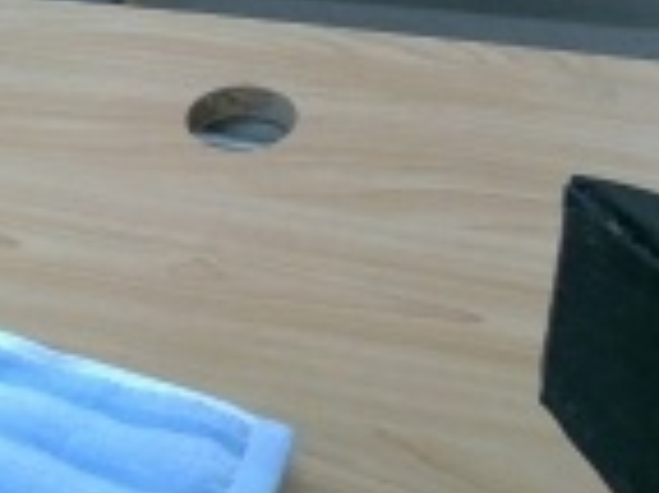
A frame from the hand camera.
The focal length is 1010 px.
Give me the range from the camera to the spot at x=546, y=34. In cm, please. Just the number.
159.6
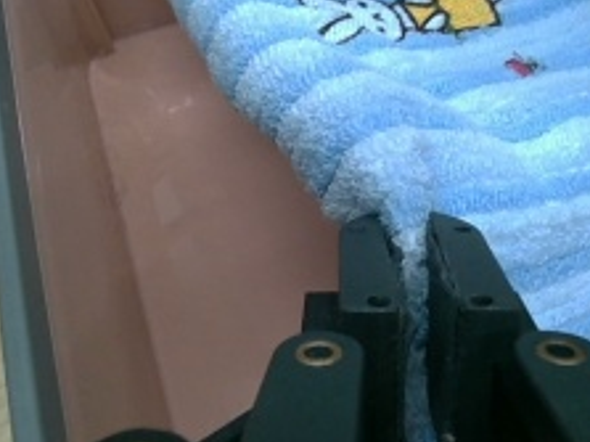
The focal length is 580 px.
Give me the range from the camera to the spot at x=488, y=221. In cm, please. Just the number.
11.0
